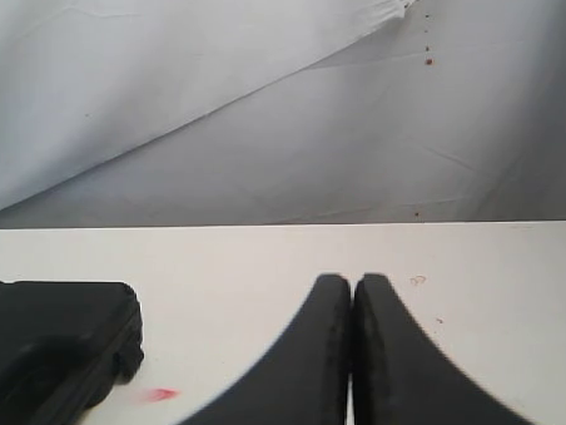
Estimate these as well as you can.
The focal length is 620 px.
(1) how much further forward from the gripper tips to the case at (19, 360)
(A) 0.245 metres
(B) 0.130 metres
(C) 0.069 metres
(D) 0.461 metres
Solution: (A) 0.245 metres
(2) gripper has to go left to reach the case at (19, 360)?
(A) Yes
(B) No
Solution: (A) Yes
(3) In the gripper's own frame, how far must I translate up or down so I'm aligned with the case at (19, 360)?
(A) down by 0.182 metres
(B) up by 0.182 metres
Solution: (A) down by 0.182 metres
